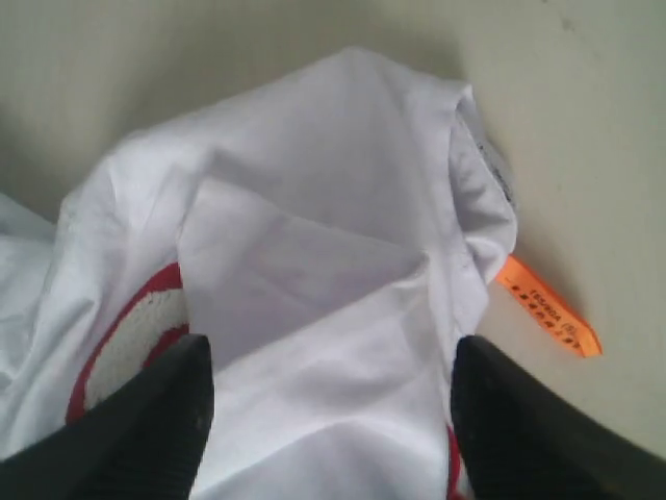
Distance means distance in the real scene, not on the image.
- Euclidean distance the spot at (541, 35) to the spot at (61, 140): 24 cm
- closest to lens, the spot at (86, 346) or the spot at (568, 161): the spot at (86, 346)
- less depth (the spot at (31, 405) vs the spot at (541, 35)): the spot at (31, 405)
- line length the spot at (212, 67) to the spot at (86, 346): 15 cm
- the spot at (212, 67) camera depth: 27 cm
